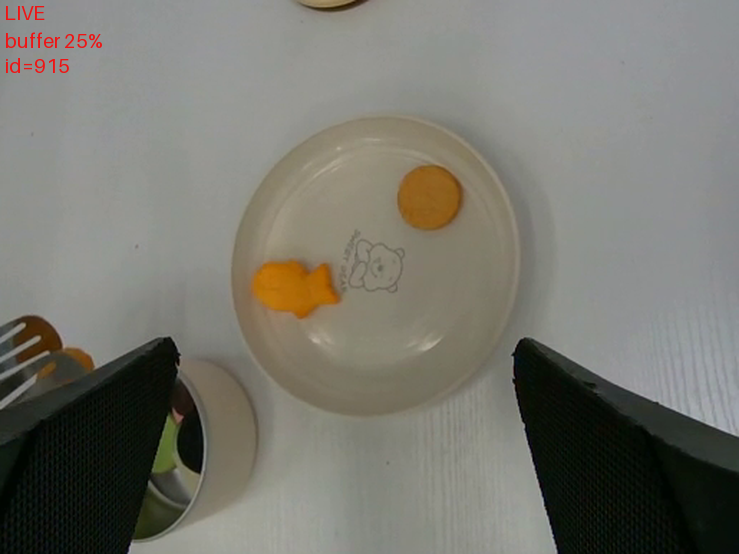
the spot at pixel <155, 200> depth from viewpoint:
463 mm
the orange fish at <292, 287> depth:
383 mm
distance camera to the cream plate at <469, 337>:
348 mm
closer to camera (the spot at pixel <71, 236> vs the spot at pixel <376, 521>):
The spot at pixel <376, 521>
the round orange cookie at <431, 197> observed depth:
363 mm
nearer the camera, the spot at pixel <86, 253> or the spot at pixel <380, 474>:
The spot at pixel <380, 474>
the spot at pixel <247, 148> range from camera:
437 mm
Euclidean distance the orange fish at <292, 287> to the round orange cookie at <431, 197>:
111 mm
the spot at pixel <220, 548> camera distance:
396 mm
